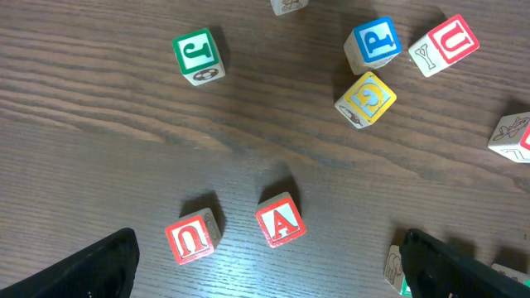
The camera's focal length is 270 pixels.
> Which direction, right or left from the camera's perspective, does the block at pixel (450, 41) travel if someone pushes it directly away from the wooden cube at pixel (194, 234)?
Right.
> To tow the block at pixel (450, 41) farther from the wooden cube at pixel (194, 234), which way should the robot drag it, left or right?
Right.
